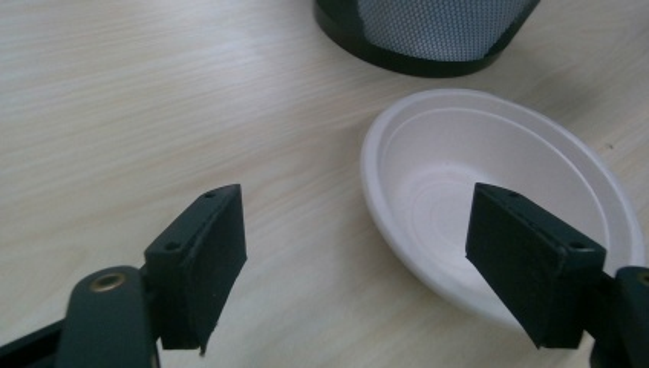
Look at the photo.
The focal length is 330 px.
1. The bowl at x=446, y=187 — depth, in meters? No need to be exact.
~0.21 m
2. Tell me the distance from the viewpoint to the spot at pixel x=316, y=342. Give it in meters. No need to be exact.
~0.15 m
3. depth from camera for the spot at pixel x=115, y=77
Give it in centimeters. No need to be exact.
~22 cm
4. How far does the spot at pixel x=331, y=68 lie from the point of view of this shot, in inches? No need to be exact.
~10 in
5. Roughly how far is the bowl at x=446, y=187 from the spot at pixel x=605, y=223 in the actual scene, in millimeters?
~87 mm
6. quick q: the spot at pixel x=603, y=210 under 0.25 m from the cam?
Yep
